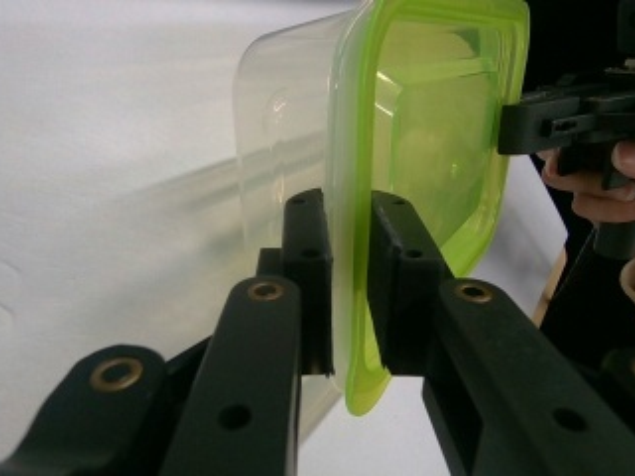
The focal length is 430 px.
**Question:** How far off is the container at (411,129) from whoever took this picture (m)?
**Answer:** About 0.180 m.

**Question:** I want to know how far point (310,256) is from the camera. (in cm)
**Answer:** About 8.4 cm.

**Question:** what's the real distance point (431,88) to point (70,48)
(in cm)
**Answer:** About 13.5 cm.

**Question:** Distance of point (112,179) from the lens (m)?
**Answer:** About 0.140 m.

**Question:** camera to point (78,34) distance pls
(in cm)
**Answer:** About 15.0 cm.

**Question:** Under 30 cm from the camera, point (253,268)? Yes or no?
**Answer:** Yes.

